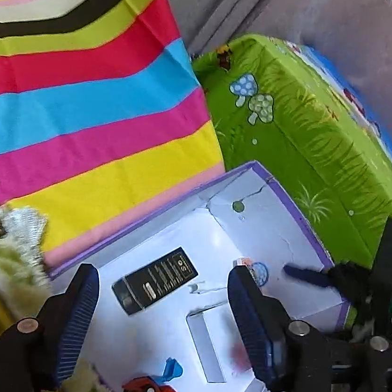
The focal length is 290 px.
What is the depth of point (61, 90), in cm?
26.6
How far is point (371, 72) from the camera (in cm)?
73.0
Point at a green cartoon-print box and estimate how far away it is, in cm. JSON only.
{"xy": [317, 132], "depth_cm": 43.2}
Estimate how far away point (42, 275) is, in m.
0.147
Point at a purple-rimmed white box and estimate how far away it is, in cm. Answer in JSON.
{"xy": [299, 221], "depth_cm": 34.5}
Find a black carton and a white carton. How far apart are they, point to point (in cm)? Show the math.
Black carton: pixel (155, 285), depth ~ 27.9 cm
White carton: pixel (207, 344), depth ~ 28.5 cm
Difference across the image ~ 9.3 cm
Depth difference = 28.5 - 27.9 = 0.6 cm
Distance = sqrt(difference across the image**2 + depth difference**2) = sqrt(9.3**2 + 0.6**2) = 9.3 cm
